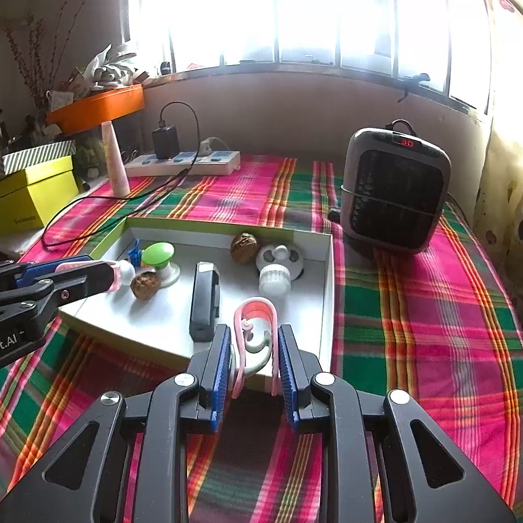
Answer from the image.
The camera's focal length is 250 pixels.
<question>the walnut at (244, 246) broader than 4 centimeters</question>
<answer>no</answer>
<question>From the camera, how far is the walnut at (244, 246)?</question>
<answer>about 23.1 centimeters</answer>
